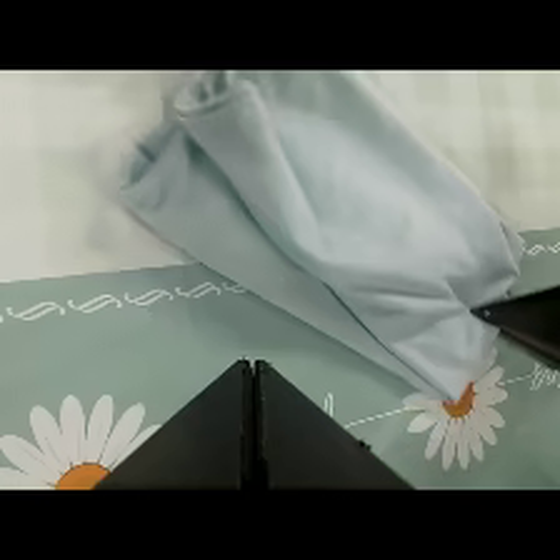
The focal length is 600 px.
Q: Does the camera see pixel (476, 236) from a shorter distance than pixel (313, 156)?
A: nope
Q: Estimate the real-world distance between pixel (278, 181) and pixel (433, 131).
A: Roughly 18.2 centimeters in a straight line.
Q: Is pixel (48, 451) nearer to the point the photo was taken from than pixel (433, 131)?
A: yep
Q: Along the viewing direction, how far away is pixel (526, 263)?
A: Its depth is about 55.6 centimeters.
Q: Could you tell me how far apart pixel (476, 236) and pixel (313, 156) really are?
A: Around 16.4 centimeters, point to point.
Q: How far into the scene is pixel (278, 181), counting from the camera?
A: 40.5 centimeters or so.
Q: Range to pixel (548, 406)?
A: Looks like 55.4 centimeters.
